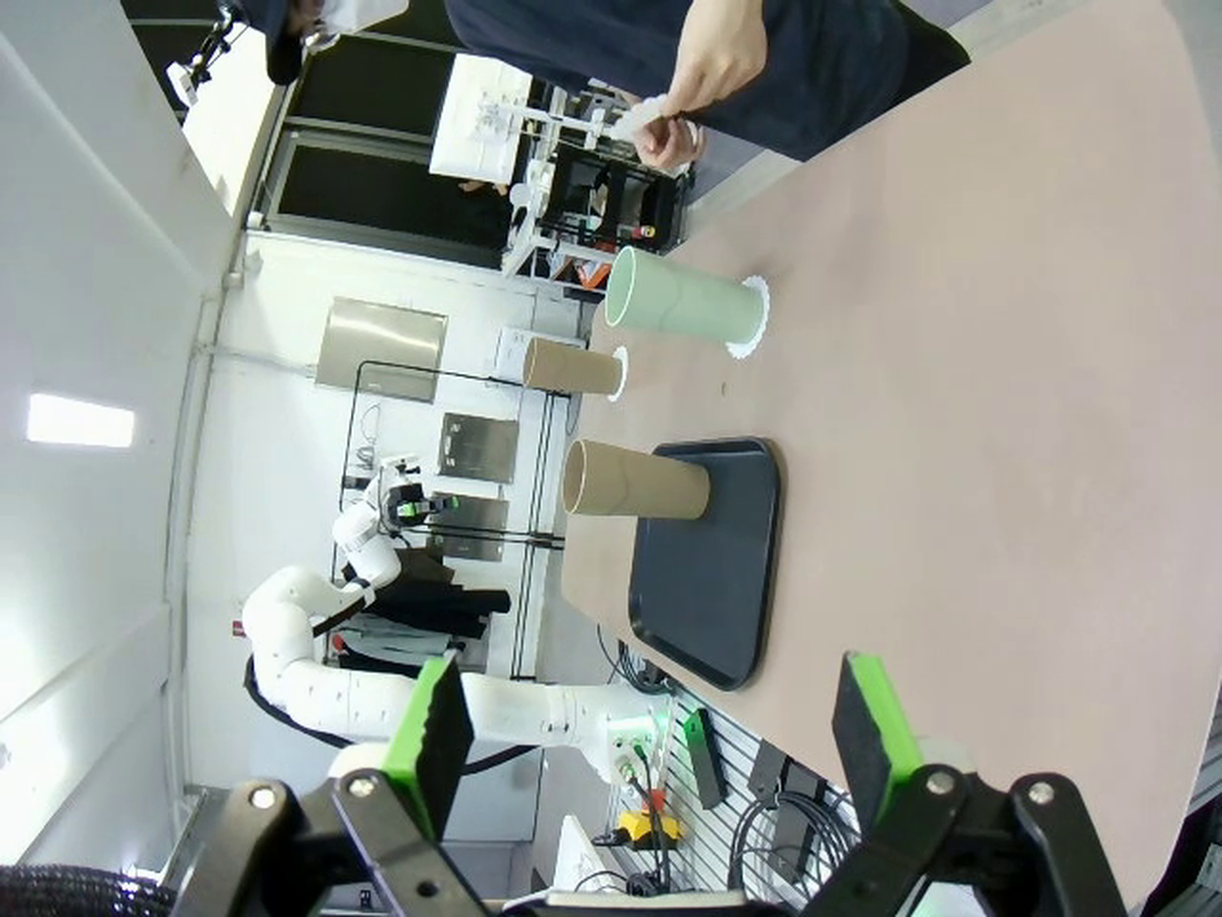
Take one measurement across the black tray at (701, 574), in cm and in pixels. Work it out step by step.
True size ≈ 26.6 cm
Edges: (691, 669), (717, 441)
Size in pixels = sqrt((717 - 691)^2 + (669 - 441)^2) = 229 px
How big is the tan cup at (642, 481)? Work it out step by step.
True size ≈ 17.2 cm
Edges: (563, 475), (710, 487)
Size in pixels = sqrt((710 - 563)^2 + (487 - 475)^2) = 147 px
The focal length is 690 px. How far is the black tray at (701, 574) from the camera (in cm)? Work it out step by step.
Depth = focal length * true size / size in pixels = 690 * 26.6 / 229 = 80.1 cm
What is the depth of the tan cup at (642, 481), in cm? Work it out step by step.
Depth = focal length * true size / size in pixels = 690 * 17.2 / 147 = 80.7 cm
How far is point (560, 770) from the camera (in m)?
4.06
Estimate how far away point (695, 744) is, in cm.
101.6
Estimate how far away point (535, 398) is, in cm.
471.0
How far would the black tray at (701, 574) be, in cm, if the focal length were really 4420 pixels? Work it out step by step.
Depth = focal length * true size / size in pixels = 4420 * 26.6 / 229 = 513.4 cm
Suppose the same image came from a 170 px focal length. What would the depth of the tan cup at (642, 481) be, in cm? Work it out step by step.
Depth = focal length * true size / size in pixels = 170 * 17.2 / 147 = 19.9 cm
